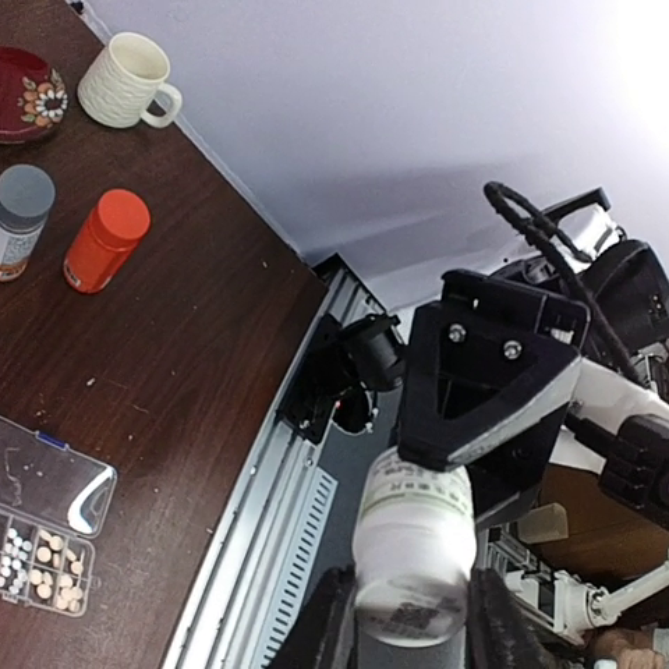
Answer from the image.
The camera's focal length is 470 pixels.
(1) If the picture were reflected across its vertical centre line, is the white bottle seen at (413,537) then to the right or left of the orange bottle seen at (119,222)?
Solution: Left
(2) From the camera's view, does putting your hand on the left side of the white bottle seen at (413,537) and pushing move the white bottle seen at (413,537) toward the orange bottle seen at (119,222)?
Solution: No
